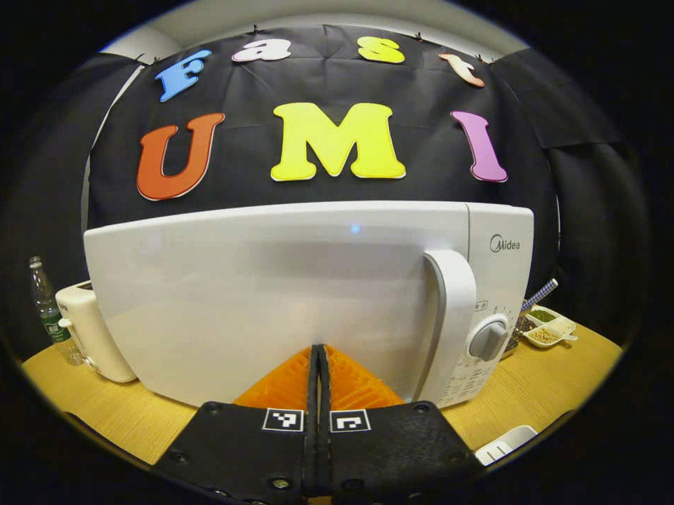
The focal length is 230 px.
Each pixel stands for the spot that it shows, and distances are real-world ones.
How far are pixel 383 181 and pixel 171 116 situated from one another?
0.694 metres

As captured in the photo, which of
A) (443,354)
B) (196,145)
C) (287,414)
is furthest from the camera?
(196,145)

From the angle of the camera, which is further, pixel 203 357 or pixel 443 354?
pixel 203 357

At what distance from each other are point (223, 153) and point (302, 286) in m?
0.538

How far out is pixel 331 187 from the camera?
0.508m

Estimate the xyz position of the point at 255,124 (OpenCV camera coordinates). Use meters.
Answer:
(-0.209, -0.390, 0.478)

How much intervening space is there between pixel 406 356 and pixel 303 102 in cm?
67.2

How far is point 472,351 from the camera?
0.141m

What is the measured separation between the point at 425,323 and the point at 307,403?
96mm

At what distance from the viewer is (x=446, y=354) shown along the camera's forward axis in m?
0.110

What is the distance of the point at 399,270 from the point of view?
12.9cm

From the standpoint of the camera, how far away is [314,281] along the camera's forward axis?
5.07 inches

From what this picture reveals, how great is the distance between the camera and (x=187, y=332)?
13.3cm

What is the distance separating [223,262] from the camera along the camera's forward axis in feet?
0.407

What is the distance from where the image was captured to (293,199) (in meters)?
0.503

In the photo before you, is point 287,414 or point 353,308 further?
point 353,308

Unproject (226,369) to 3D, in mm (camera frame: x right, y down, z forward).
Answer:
(-87, 107, 141)
